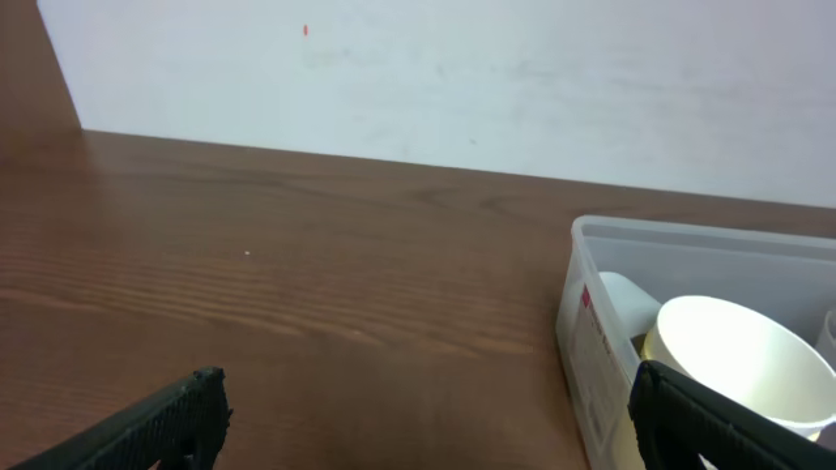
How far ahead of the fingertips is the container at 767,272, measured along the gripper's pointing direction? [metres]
0.201 metres.

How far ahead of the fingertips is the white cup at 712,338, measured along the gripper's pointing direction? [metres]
0.091 metres.

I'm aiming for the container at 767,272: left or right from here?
Right.

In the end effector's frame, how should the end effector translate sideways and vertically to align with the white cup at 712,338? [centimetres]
14.2 centimetres to the right; 6.2 centimetres down.

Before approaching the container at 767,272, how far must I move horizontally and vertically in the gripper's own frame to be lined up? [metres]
0.261 metres to the right; 0.091 metres down.

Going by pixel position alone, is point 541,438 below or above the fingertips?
Below.

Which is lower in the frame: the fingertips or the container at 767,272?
The fingertips.

